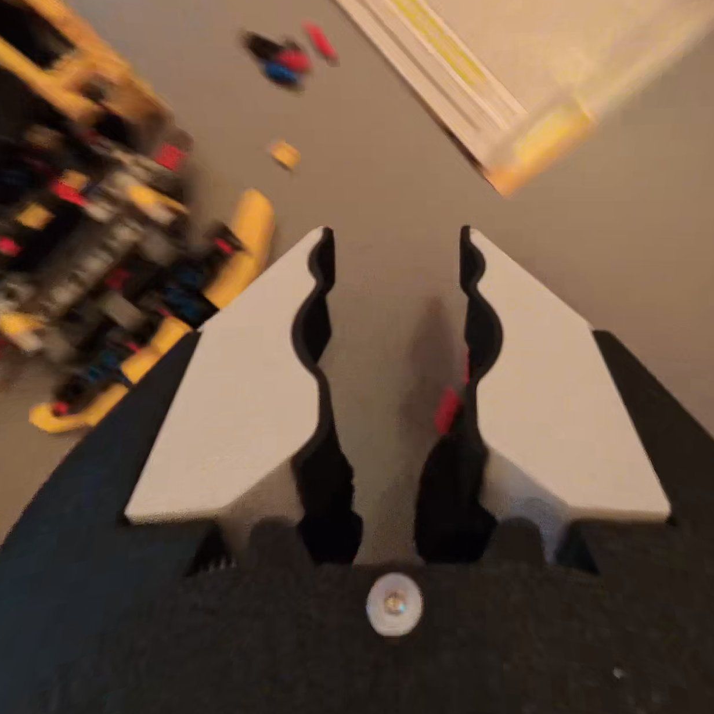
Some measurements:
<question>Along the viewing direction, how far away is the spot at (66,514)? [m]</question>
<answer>It's roughly 0.071 m from the lens.</answer>
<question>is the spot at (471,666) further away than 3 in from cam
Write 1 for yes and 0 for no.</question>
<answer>0</answer>
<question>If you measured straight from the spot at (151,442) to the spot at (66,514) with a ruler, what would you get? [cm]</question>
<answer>They're about 1.3 cm apart.</answer>
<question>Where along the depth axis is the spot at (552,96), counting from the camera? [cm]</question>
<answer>Close to 16.8 cm.</answer>
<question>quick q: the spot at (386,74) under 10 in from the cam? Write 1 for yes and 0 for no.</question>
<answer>1</answer>
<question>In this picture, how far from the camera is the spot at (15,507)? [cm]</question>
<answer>About 21.1 cm from the camera.</answer>
